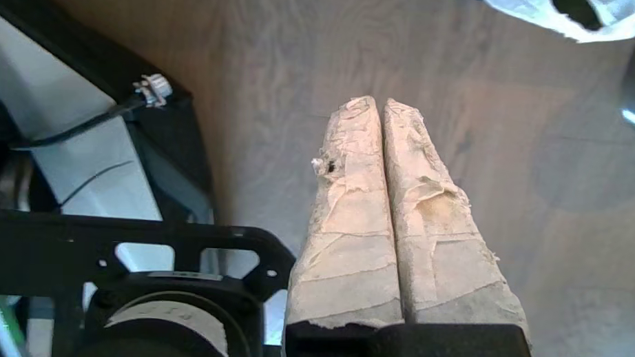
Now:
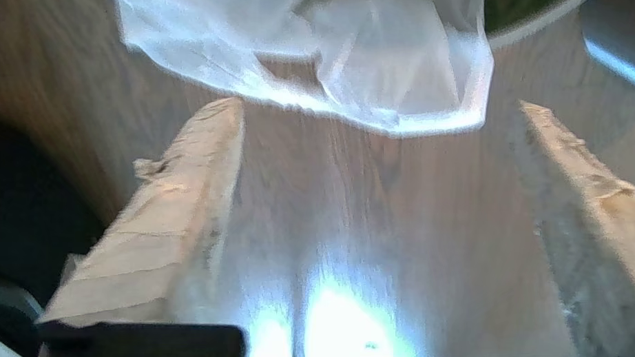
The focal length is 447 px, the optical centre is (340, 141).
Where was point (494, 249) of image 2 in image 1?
[522, 281]
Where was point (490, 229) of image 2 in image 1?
[523, 259]
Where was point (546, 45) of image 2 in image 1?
[593, 103]
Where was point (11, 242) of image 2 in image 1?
[188, 163]
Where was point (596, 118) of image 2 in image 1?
[623, 173]
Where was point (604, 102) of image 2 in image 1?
[631, 160]
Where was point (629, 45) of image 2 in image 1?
out of view
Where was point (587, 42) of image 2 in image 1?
[625, 106]
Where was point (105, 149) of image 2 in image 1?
[233, 124]
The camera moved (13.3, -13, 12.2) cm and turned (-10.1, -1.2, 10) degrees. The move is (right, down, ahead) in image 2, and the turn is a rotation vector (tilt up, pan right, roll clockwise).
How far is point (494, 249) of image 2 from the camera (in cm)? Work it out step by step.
Same point in image 1: (522, 281)
Lens distortion: small
With the camera's turn undone = (522, 281) rotated by (10.1, 1.2, -10) degrees = (541, 166)
Disparity in y = 166 − 249 = -83 px
Pixels from centre = 166 − 141 = 25 px
Depth = (focal length × move down − pixels from centre × move ahead) / disparity = (447 × (-13) − 25 × 12.2) / (-83) = (-5811 − 305) / (-83) = -6116 / (-83) = 73.7 cm
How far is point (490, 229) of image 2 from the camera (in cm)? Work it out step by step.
Same point in image 1: (523, 259)
Lens distortion: small
With the camera's turn undone = (523, 259) rotated by (10.1, 1.2, -10) degrees = (540, 145)
Disparity in y = 145 − 229 = -84 px
Pixels from centre = 145 − 141 = 4 px
Depth = (focal length × move down − pixels from centre × move ahead) / disparity = (447 × (-13) − 4 × 12.2) / (-84) = (-5811 − 48.8) / (-84) = -5859.8 / (-84) = 69.8 cm
